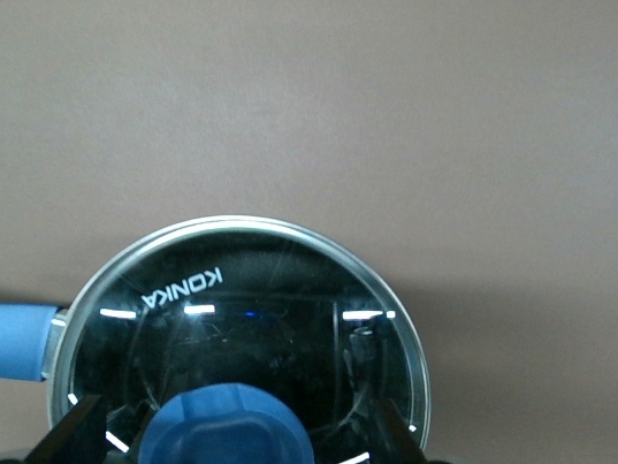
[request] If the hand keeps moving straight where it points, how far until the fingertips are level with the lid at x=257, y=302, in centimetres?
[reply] 2.9 cm
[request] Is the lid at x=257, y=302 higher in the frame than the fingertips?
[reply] yes
